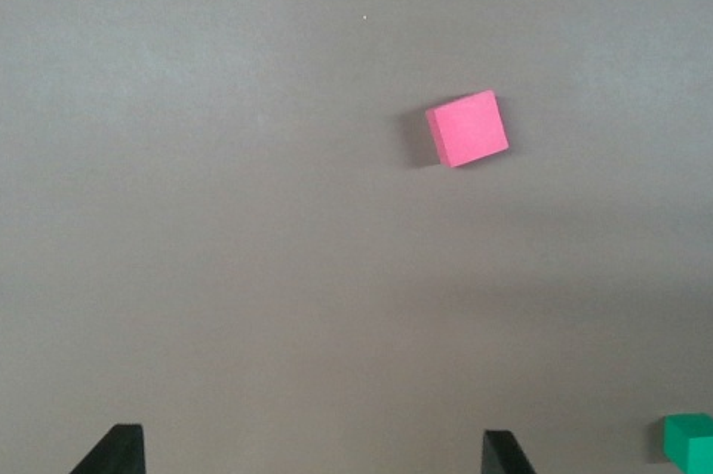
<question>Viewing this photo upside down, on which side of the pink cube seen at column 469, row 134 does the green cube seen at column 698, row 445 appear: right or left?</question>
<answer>left</answer>
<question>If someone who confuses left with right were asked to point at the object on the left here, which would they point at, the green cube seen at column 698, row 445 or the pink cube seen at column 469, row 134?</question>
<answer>the green cube</answer>
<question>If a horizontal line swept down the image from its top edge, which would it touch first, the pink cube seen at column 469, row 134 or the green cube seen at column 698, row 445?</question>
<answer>the pink cube</answer>
